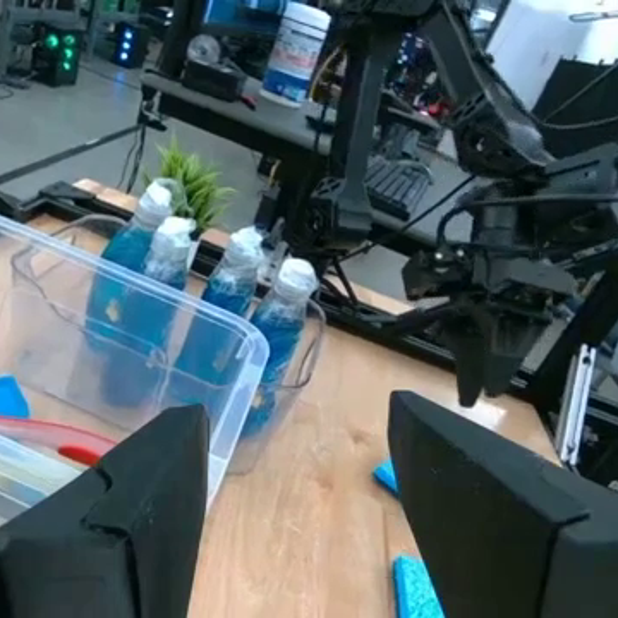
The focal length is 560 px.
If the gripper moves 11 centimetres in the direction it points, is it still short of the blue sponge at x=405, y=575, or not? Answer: yes
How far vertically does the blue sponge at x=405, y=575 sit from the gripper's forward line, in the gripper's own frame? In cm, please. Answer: The vertical component of the blue sponge at x=405, y=575's offset from the gripper axis, in the wrist image, is 27.2 centimetres down.
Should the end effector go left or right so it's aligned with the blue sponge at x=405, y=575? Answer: To reach the blue sponge at x=405, y=575, the hand has to go right.
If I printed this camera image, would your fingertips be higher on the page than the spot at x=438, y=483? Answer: Yes.
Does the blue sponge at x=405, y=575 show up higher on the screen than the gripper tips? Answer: No.
